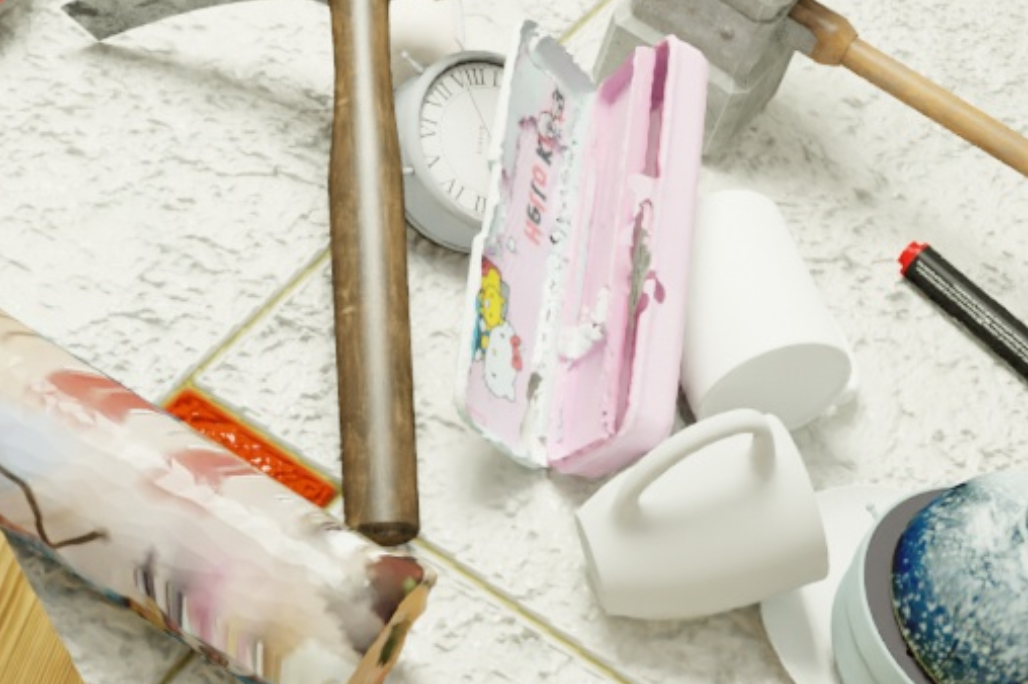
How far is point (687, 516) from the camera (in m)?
0.711
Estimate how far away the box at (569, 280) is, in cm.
81.6
